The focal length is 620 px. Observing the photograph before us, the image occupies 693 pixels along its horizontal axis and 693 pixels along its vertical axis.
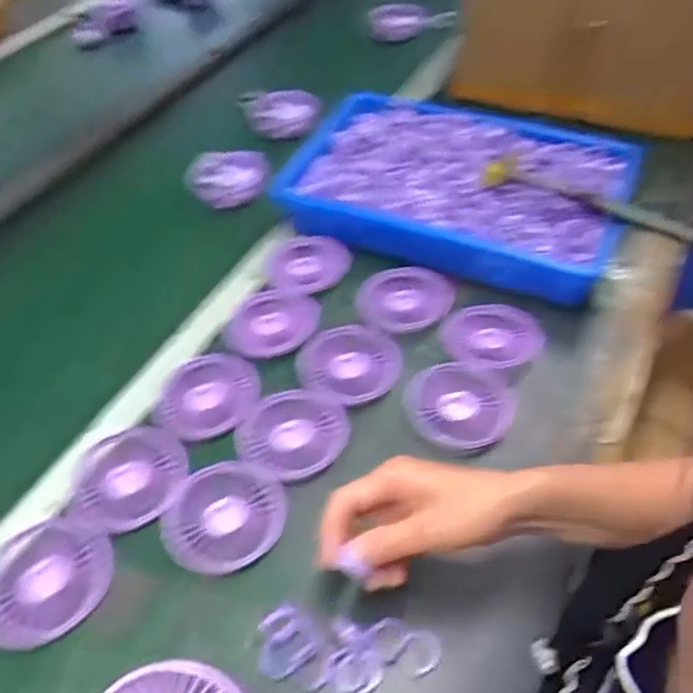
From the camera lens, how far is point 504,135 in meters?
0.763

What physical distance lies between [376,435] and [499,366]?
139 mm

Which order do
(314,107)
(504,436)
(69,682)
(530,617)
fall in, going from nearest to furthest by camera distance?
(69,682)
(530,617)
(504,436)
(314,107)

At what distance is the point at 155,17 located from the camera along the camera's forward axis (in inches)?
51.34

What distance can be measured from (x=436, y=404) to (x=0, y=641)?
38.5 cm

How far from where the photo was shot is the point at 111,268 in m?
1.115

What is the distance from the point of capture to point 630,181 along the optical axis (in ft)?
2.332

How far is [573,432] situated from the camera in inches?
21.83

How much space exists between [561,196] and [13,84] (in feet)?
3.546

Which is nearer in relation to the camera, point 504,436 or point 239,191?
point 504,436

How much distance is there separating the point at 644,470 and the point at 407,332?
0.259 metres

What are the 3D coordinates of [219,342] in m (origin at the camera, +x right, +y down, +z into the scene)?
(-0.123, -0.004, 0.602)

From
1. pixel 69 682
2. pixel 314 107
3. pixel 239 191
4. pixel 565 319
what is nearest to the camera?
pixel 69 682

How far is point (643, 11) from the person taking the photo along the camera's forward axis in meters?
1.012

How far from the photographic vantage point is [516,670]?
18.32 inches

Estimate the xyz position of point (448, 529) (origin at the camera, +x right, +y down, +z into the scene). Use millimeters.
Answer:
(65, 117, 397)

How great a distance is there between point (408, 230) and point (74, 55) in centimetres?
89.2

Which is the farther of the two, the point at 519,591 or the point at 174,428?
the point at 174,428

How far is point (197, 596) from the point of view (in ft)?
1.561

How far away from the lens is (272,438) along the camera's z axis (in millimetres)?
549

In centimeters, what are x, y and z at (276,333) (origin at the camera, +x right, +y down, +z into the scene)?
(-6.9, -1.3, 61.8)

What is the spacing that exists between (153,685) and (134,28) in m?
1.104

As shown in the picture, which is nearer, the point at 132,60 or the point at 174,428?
the point at 174,428
